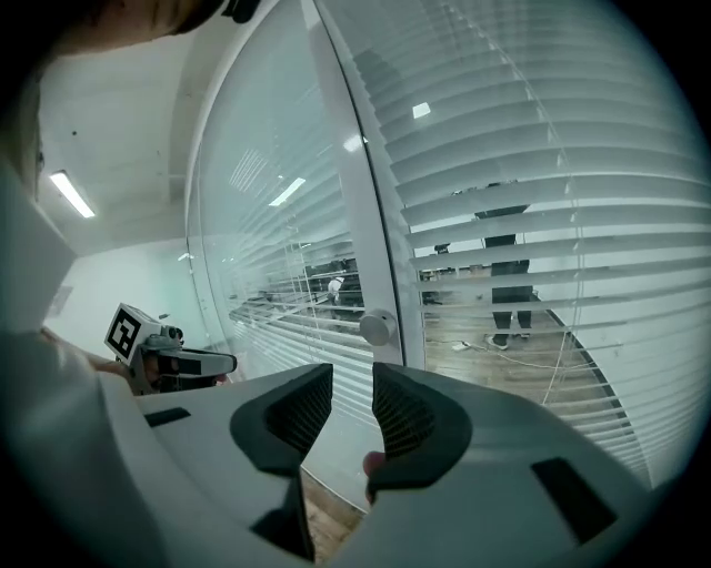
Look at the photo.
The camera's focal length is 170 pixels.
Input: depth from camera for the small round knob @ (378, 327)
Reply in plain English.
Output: Measured from the camera, the small round knob @ (378, 327) is 15.1 cm away.
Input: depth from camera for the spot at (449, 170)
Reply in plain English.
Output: Measured from the camera, the spot at (449, 170) is 11.0 cm away.
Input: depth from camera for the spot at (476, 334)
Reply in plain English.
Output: Measured from the camera, the spot at (476, 334) is 12.8 cm away.
